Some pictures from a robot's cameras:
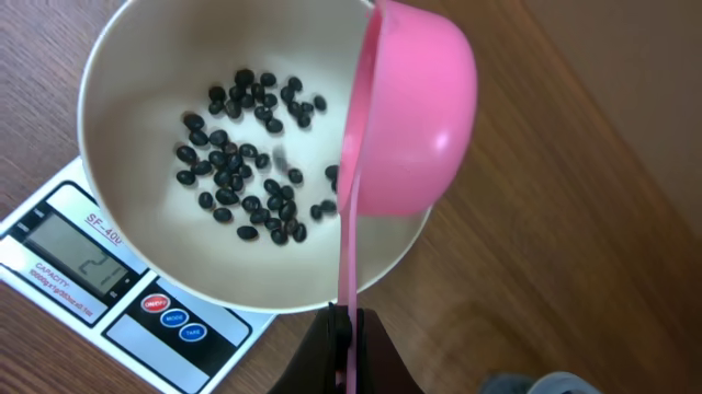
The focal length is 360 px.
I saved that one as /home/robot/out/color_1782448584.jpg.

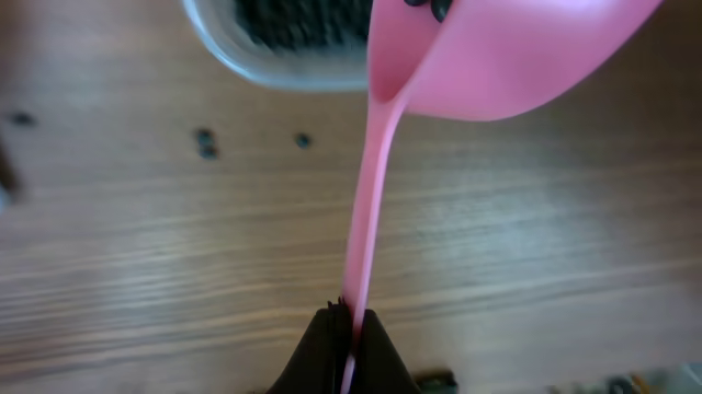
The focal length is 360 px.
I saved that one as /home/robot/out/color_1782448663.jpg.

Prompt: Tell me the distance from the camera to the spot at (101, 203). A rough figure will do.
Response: 10 inches

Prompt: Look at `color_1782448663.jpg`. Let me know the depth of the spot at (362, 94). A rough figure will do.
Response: 10 inches

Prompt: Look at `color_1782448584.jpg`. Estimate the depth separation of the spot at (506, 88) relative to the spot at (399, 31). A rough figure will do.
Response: 10 inches

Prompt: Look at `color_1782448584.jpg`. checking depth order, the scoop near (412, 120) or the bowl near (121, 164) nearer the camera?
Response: The scoop

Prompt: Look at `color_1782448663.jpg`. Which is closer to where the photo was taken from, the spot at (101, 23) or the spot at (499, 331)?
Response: The spot at (101, 23)

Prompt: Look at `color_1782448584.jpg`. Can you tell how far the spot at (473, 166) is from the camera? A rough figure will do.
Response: 13 inches

